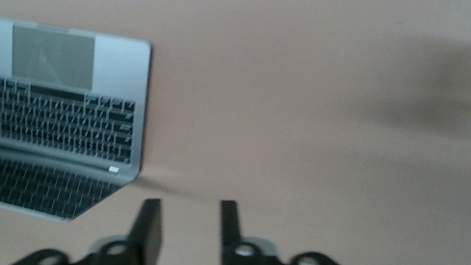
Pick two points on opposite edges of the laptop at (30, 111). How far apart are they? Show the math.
Real size: about 25.7 cm
Opposite edges: (15, 207), (45, 26)
Apparent size = sqrt((45 - 15)^2 + (207 - 26)^2) = 183 px
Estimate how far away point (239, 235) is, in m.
0.13
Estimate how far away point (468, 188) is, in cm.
50.2
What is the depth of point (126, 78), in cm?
54.7
